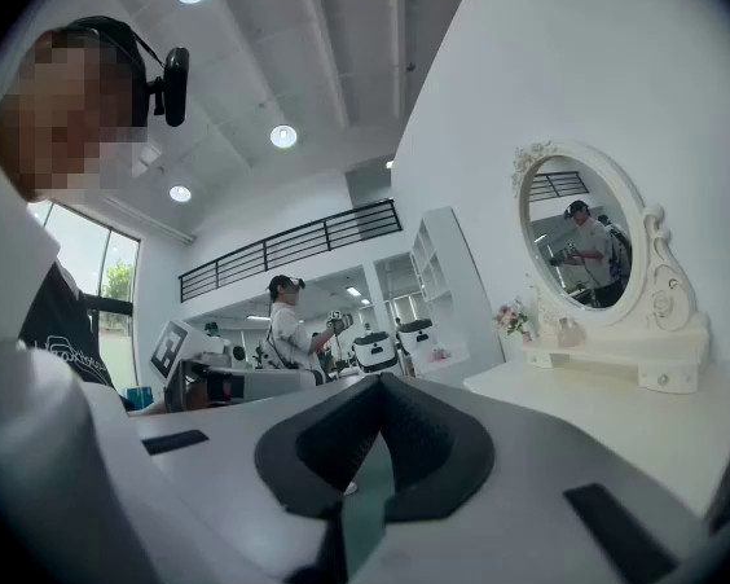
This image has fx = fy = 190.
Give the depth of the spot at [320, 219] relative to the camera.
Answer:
4283 mm
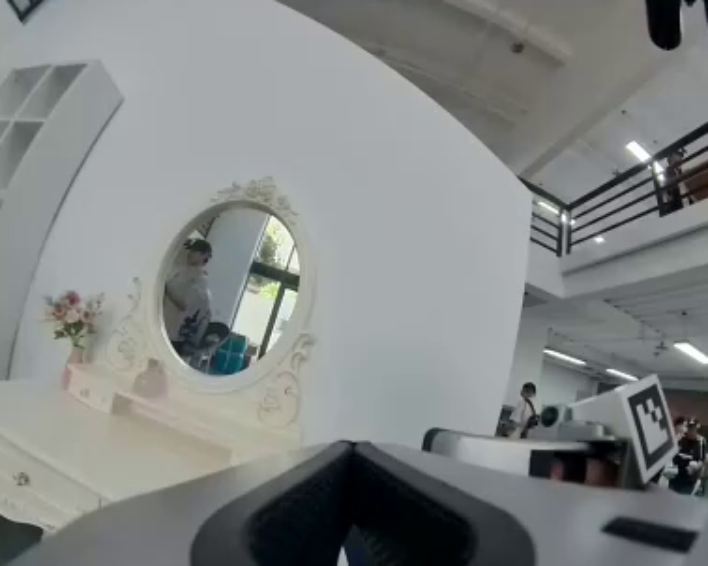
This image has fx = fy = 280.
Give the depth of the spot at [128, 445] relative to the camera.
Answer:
506 mm
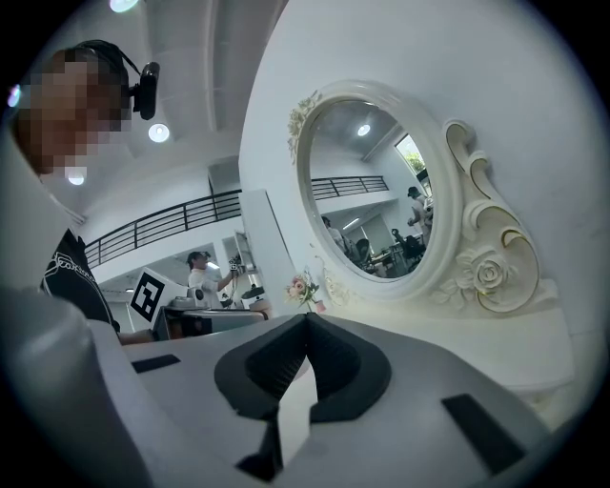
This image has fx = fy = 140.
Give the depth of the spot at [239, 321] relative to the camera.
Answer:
148 mm
